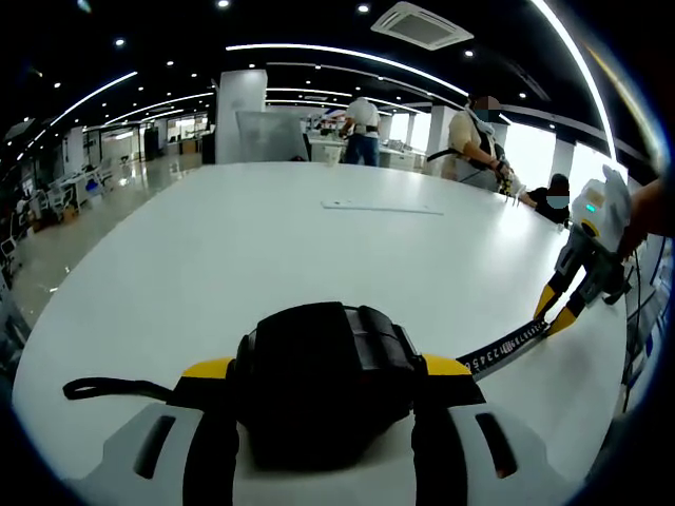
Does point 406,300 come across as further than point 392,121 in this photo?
No

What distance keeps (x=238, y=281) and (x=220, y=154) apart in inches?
199.57

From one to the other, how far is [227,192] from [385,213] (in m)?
0.376

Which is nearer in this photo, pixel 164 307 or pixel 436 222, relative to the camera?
pixel 164 307

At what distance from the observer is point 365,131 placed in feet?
7.816

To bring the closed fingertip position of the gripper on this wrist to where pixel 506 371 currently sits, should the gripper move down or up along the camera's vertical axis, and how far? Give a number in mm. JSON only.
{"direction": "down", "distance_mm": 50}

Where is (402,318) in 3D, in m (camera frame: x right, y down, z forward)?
(0.067, 0.060, 0.201)

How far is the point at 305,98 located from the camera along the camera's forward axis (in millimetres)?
5357

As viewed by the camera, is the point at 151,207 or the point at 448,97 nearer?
the point at 151,207

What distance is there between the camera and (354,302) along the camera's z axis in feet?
0.708

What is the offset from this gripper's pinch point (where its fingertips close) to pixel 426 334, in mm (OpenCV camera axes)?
(84, 14, 69)

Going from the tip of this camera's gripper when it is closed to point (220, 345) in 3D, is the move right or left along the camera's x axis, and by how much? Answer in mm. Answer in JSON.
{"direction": "left", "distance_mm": 92}

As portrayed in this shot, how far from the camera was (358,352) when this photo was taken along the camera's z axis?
0.222 feet

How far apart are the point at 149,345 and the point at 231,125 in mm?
5162

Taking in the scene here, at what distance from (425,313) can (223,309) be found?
19.8 centimetres

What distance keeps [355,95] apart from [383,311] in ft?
22.915

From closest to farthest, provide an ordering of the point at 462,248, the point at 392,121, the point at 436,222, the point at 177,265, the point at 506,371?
the point at 506,371
the point at 177,265
the point at 462,248
the point at 436,222
the point at 392,121

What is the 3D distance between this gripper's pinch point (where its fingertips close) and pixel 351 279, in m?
0.136

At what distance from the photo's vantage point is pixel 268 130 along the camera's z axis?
1036 mm

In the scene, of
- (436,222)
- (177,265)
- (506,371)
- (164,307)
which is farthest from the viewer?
(436,222)

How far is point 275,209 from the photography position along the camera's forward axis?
0.407m

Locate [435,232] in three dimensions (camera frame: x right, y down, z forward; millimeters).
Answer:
(198, -47, 396)

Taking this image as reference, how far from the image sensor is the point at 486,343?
0.567 feet

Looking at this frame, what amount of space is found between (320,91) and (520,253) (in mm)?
6863

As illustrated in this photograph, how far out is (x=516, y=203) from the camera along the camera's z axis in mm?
1020

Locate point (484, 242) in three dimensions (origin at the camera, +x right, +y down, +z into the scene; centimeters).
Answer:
(32.3, -2.9, 39.3)

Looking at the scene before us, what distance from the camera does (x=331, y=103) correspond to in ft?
17.868
